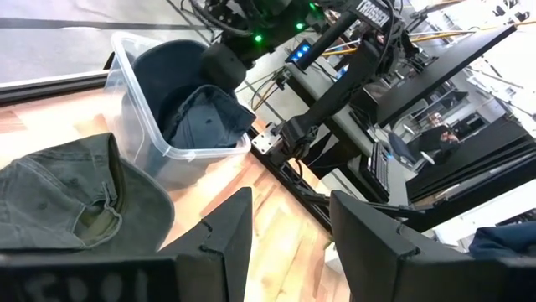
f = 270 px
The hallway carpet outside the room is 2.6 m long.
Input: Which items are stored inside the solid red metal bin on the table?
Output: The bin isn't solid red metal; it is a clear plastic one, and it holds dark blue caps.
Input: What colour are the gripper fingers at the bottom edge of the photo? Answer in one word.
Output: Black
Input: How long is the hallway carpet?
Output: 2.6 m
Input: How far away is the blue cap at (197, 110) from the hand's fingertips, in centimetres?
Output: Approximately 37.4 centimetres
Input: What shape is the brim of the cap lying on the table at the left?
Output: The brim is curved, with a rounded outer edge.
